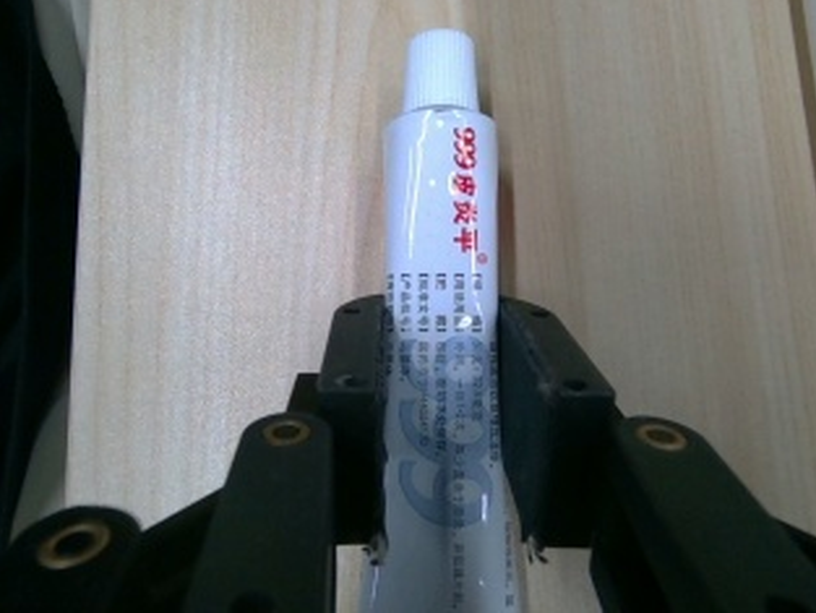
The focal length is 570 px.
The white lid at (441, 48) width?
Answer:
approximately 11 mm
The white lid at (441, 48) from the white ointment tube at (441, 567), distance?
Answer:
approximately 82 mm
